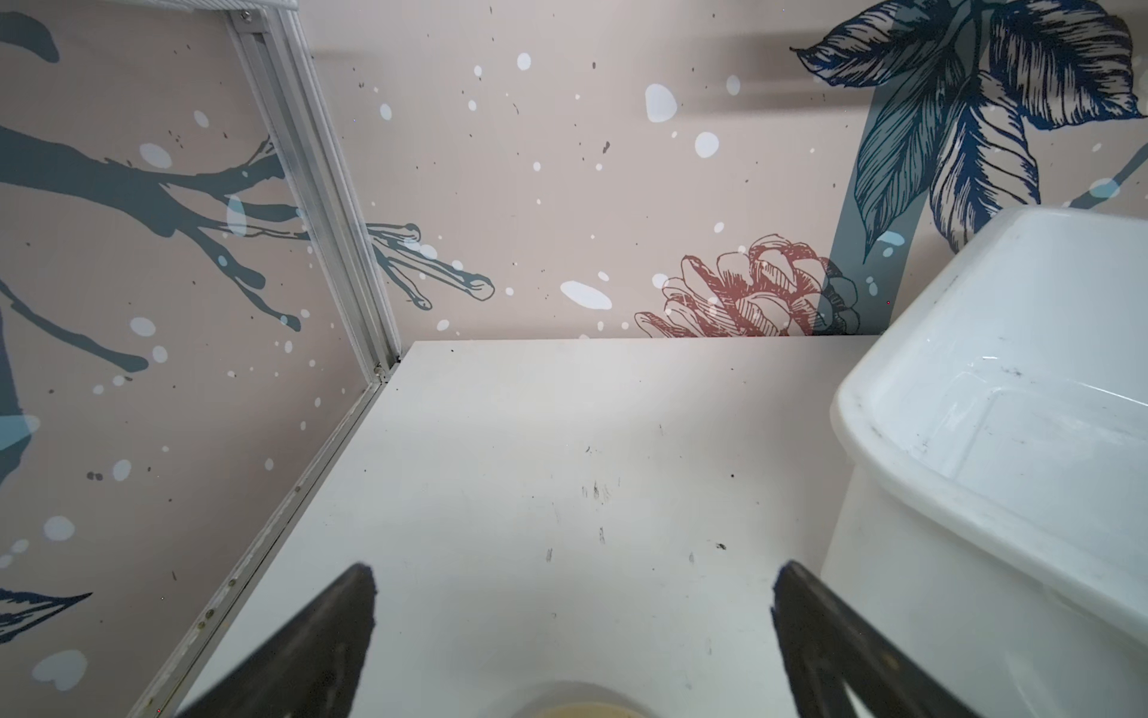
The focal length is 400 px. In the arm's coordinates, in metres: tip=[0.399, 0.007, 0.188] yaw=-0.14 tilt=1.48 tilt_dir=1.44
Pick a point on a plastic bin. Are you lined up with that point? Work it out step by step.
Plastic bin: pixel (1034, 472)
Spot straight below the gripper: below the picture
Error right in the picture ≈ 0.340 m
Error up in the picture ≈ 0.155 m
Picture right, in the arm's axes = (cos(yaw), sin(yaw)) = (cos(-0.14), sin(-0.14)) = (0.990, -0.140)
Picture up, in the arm's axes = (-sin(yaw), cos(yaw)) = (0.140, 0.990)
Move = error right × picture right + error up × picture up = 0.340 × (0.990, -0.140) + 0.155 × (0.140, 0.990) = (0.358, 0.106) m
New position = tip + move = (0.399, 0.007) + (0.358, 0.106) = (0.757, 0.113) m
Length of the move = √(0.358² + 0.106²) = 0.373 m
Lined up (within 0.02 m)? 0.373 ≥ 0.02, so no
